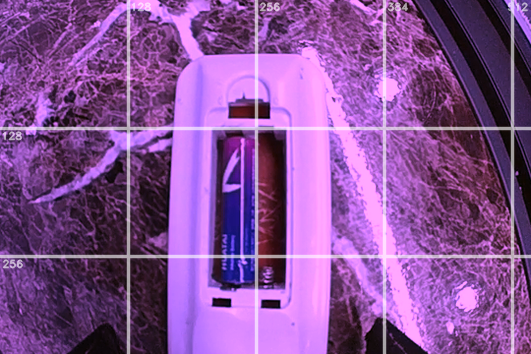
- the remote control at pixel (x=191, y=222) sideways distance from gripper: 16 mm left
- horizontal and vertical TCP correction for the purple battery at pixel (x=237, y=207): 2 mm left / 37 mm up
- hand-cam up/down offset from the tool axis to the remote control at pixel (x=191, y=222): 33 mm up
